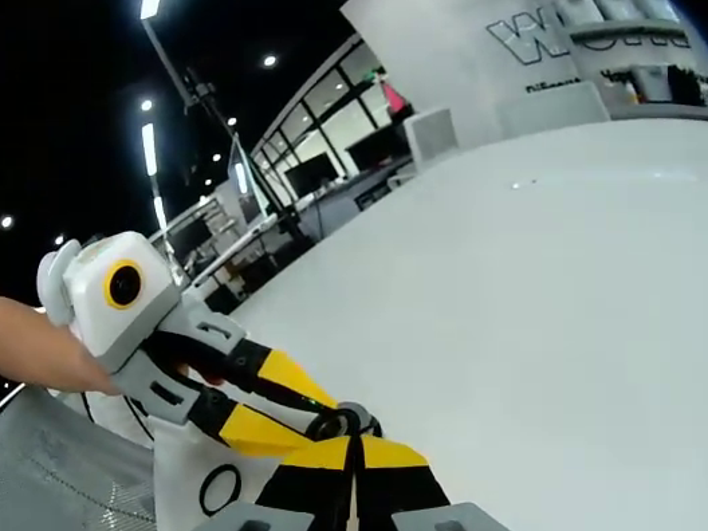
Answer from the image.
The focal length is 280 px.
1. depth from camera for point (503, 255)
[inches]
9.0 in
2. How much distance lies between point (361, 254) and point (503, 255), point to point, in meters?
0.242 m
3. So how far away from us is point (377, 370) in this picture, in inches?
7.2 in
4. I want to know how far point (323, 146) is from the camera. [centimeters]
371.9 cm
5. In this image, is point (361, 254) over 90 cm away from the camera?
no
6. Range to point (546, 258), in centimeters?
19.1 cm
